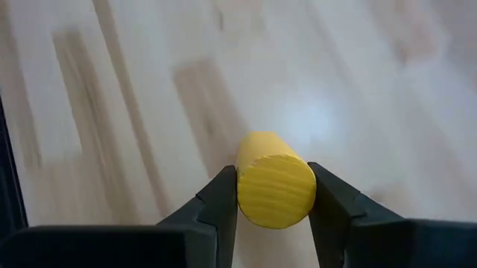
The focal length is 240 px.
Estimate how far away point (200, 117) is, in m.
0.192
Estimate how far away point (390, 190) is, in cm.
17.5
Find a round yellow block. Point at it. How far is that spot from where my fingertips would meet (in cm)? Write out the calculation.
Where the fingertips would meet: pixel (265, 176), depth: about 10.9 cm
Round yellow block: pixel (276, 179), depth: about 8.8 cm
Forward = object depth - fingertip depth = 8.8 - 10.9 = -2.1 cm
Right of the fingertips: about 0.2 cm
Down from the fingertips: about -0.2 cm
Total distance = sqrt(forward^2 + right^2 + down^2) = sqrt((-2.1)^2 + 0.2^2 + (-0.2)^2) = 2.1 cm
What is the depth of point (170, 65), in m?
0.201
